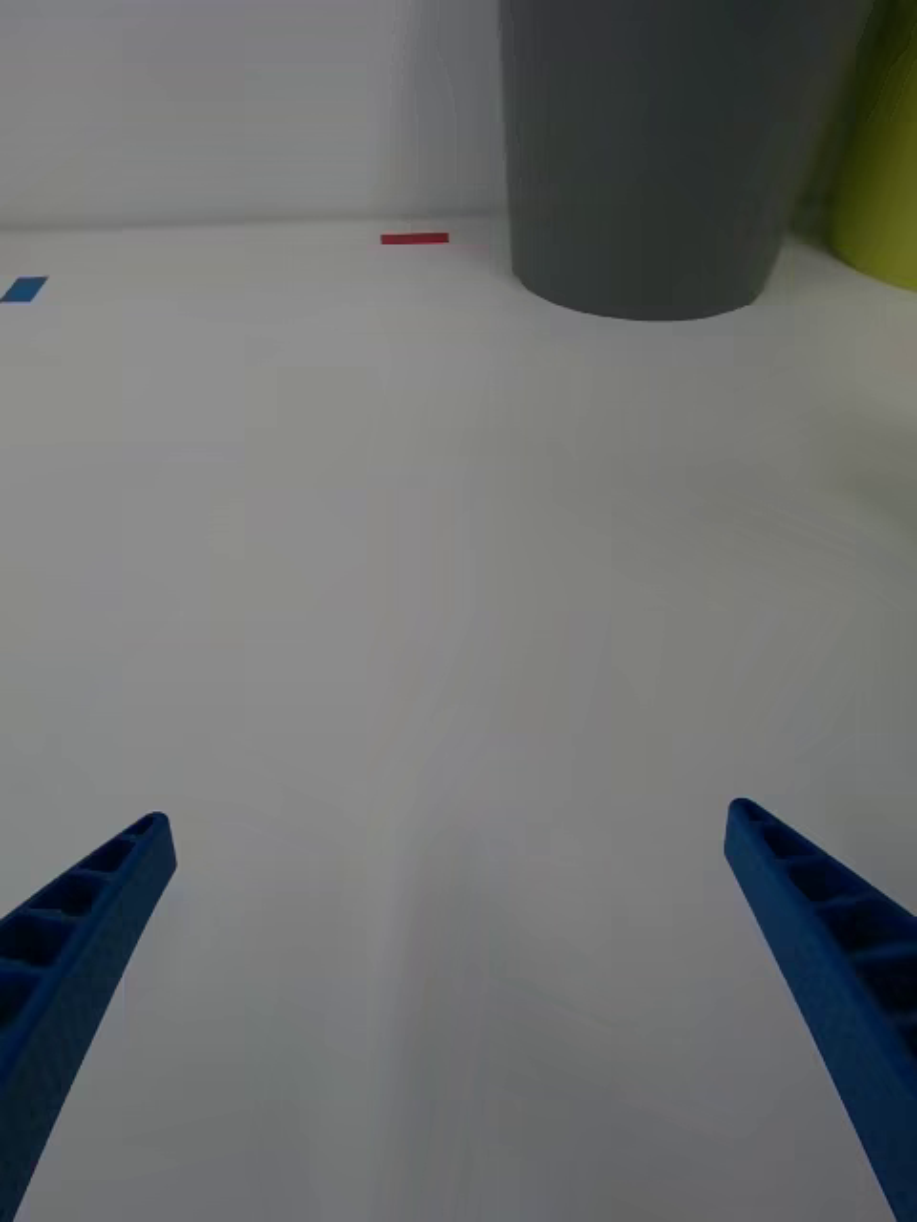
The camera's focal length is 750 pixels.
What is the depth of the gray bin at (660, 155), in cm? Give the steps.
True span ≈ 15.7 cm
Edges: (507, 160), (814, 160)
Span in the image = 814 − 507 = 307 px
Depth = focal length × true span ÷ span in the image = 750 × 15.7 ÷ 307 = 38.4 cm
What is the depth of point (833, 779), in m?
0.207
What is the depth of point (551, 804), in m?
0.202
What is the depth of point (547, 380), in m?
0.365
